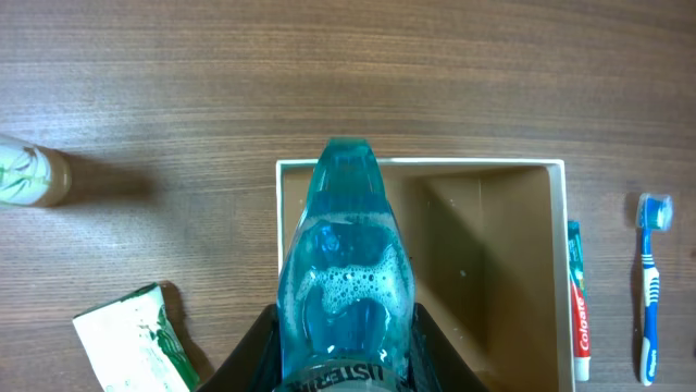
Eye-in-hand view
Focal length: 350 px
**Question:** Which is at a greater distance from the camera, the point at column 630, row 78 or the point at column 306, row 240? Format: JSON
**Answer:** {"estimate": "point at column 630, row 78"}

**Question:** If you stretched a string from the point at column 306, row 240 straight to the point at column 630, row 78, how long would it be, in cm? Format: JSON
**Answer:** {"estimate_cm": 42.1}

**Question:** What depth would a depth sensor at the camera report for the point at column 35, row 174, in cm? Format: JSON
**Answer:** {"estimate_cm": 24.0}

**Question:** How far does the camera sit from the point at column 598, row 182, in cm? Format: JSON
**Answer:** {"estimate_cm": 34.6}

**Question:** Compute the depth of the point at column 189, row 365 in camera coordinates. Give it in cm. Format: JSON
**Answer:** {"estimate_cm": 27.3}

**Question:** Find the distance between the point at column 574, row 119 and the camera. Give it in cm. Format: JSON
**Answer:** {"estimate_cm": 34.4}

**Question:** Let me know whether the point at column 19, row 53 is farther from the camera than 20 centimeters. Format: JSON
**Answer:** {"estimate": true}

